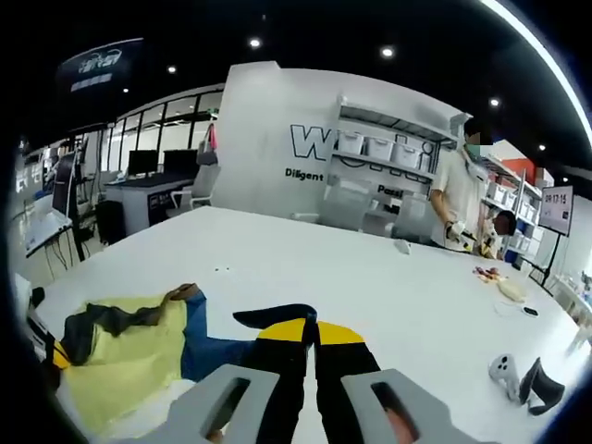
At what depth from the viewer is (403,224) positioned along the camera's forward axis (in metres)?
1.871

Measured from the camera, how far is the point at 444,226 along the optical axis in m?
0.915

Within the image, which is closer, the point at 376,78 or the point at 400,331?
the point at 400,331

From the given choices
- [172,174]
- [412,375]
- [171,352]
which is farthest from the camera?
[172,174]

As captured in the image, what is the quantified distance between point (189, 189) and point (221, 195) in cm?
63.6

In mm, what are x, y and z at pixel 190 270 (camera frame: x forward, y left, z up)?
(458, 320, -106)

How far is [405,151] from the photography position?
179.5cm

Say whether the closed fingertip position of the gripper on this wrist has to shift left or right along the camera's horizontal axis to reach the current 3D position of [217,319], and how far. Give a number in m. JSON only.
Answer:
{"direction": "left", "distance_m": 0.188}

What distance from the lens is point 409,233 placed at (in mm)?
1886

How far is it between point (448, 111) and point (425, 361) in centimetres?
330.3

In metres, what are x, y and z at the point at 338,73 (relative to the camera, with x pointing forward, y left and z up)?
(2.046, -0.429, 2.212)

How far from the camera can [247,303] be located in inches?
15.47

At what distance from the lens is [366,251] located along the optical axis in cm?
78.1

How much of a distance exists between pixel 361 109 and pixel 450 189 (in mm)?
1346

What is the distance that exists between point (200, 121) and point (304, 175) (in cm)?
244.9

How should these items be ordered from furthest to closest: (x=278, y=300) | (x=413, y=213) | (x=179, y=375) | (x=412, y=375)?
(x=413, y=213) → (x=278, y=300) → (x=412, y=375) → (x=179, y=375)

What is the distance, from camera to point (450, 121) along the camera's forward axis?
1929 mm

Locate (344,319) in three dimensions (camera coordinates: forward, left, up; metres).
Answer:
(0.390, -0.081, -0.191)

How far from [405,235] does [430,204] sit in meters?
0.507

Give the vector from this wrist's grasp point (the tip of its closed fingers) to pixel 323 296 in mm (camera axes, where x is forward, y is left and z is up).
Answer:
(335, -28, -104)

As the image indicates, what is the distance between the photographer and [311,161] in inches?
98.97

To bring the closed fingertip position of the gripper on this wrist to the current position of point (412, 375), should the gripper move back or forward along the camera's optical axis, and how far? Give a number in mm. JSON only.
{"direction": "forward", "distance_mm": 117}

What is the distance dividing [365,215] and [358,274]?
4.547ft

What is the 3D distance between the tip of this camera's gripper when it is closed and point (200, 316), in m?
0.312

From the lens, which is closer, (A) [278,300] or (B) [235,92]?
(A) [278,300]

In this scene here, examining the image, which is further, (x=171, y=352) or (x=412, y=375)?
(x=412, y=375)

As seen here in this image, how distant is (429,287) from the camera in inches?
21.66
